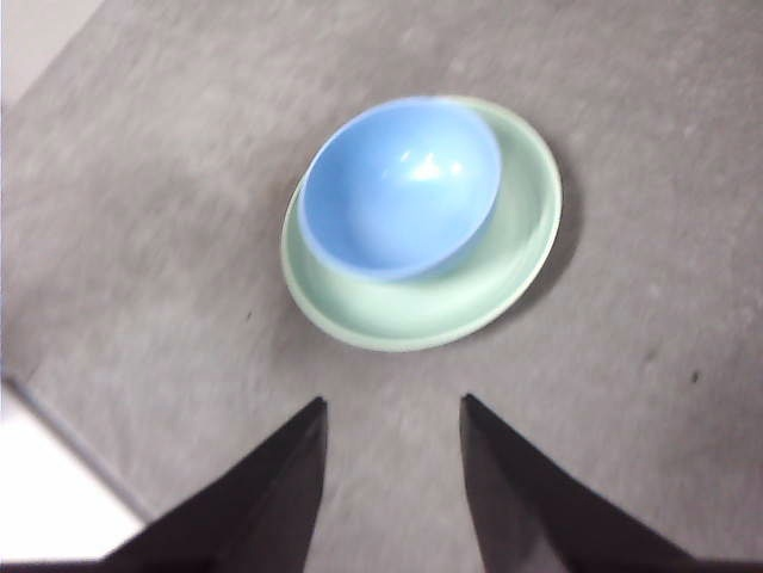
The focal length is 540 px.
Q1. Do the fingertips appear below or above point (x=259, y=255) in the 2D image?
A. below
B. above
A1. A

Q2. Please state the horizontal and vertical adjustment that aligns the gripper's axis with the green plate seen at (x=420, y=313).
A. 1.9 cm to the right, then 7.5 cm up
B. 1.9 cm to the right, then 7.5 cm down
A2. B

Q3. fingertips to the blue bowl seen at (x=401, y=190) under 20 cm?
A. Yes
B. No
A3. B

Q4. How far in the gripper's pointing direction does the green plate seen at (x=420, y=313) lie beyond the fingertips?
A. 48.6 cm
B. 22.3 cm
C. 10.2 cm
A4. B

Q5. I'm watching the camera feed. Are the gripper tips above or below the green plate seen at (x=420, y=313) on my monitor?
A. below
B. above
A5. A

